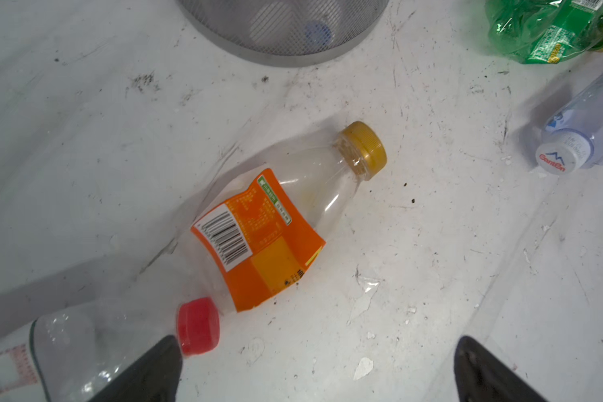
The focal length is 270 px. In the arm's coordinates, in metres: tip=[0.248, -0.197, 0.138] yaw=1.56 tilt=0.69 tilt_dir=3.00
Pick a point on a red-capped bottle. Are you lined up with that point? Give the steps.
Red-capped bottle: at (66, 358)
Spot straight below the gripper: (301, 303)
Offset right in the image ~ -0.137 m
Offset up in the image ~ -0.020 m
Image right, in the arm's axes = (cos(yaw), sin(yaw)) = (cos(1.56), sin(1.56)) = (0.011, 1.000)
Image up, in the arm's axes = (-sin(yaw), cos(yaw)) = (-1.000, 0.011)
Move = offset right * image right + offset up * image up = -0.137 * (0.011, 1.000) + (-0.020) * (-1.000, 0.011) = (0.018, -0.137) m
Target = tip + move = (0.248, -0.197) + (0.018, -0.137) = (0.266, -0.334) m
Distance to move = sqrt(0.018**2 + (-0.137)**2) = 0.138 m
Lined up (within 0.02 m)? 0.138 >= 0.02, so no
